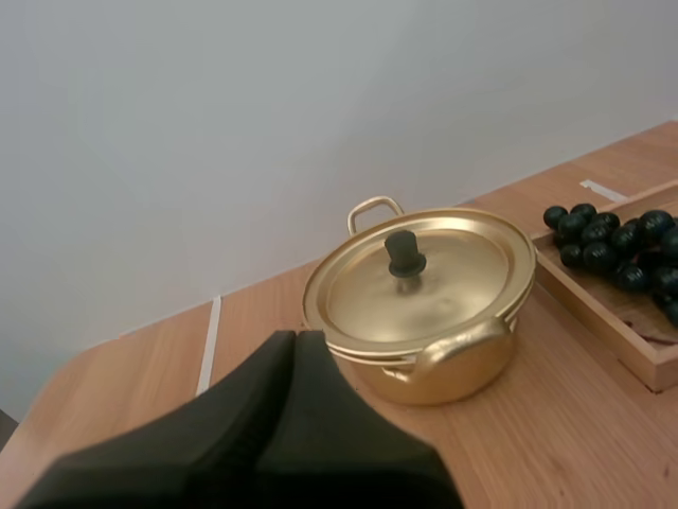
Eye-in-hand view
Distance from the black knob at 403,256 to the wooden tray at 625,330 in inches? 5.8 inches.
how much farther is the surface at 601,152 compared to the gold pot at 424,308
Report lengths in inches. 9.3 inches.
The wooden tray at 625,330 is how far from the camera in inches? 10.1 inches.
How much farther away does the surface at 572,275 sit than the black knob at 403,256 in inches? 1.8 inches.
distance from camera to the surface at 400,402 in inches? 11.4 inches.
The surface at 460,396: less than 19 inches from camera? Yes.
Looking at this photo, what's the depth of the surface at 598,161 in inches? 19.2 inches.
